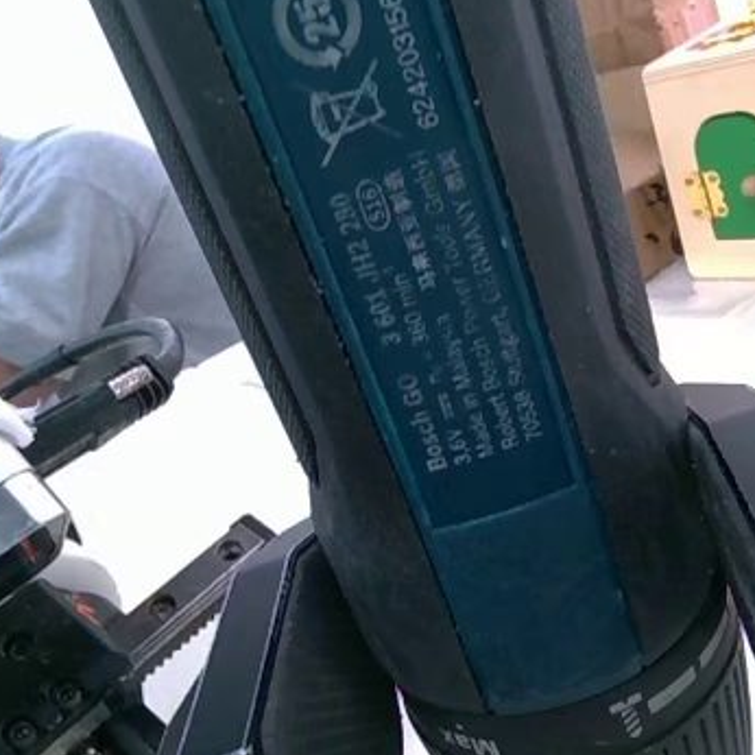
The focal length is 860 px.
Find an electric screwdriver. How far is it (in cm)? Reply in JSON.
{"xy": [385, 151], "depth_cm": 5.8}
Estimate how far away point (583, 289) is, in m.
0.063
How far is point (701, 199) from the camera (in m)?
0.460
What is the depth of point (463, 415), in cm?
6.4
